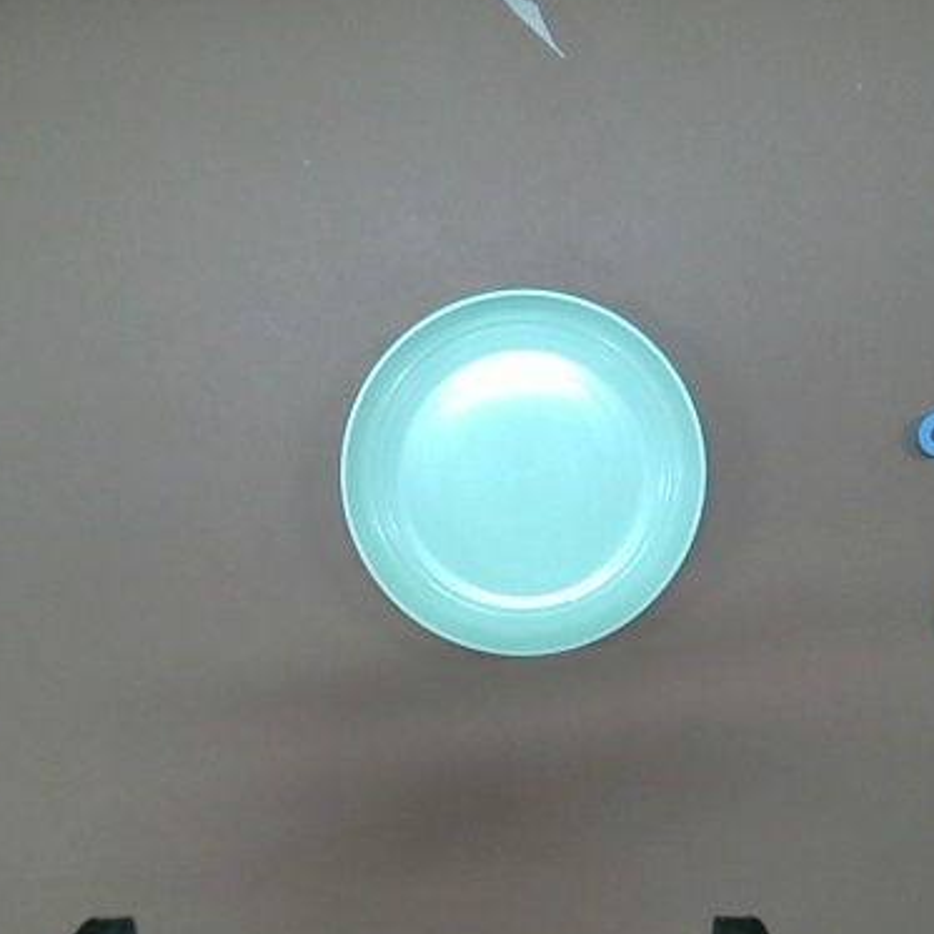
Input: Give your best guess for how wide the green plate seen at [522, 449] is.
Output: ~19.7 centimetres
Input: Estimate the distance between the camera and the green plate seen at [522, 449].
Output: ~54.4 centimetres
